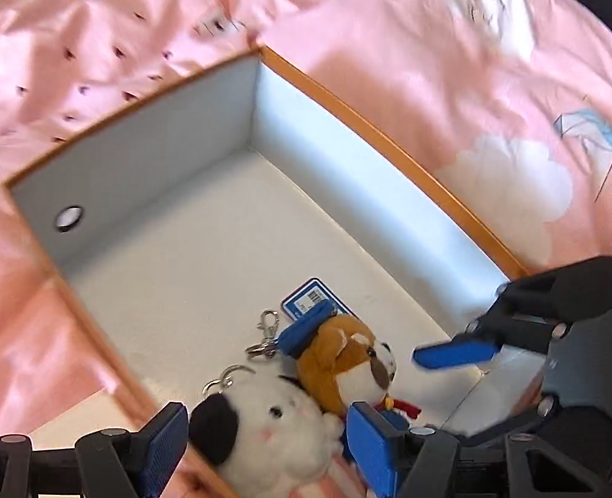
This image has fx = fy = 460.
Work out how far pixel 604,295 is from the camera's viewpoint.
about 189 mm
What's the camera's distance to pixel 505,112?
about 394 mm
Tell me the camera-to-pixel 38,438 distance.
about 230 mm
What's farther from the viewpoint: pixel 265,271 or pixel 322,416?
pixel 265,271
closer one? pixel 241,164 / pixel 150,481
pixel 150,481
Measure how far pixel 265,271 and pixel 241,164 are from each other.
about 109 mm
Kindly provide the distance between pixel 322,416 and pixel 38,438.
about 177 mm
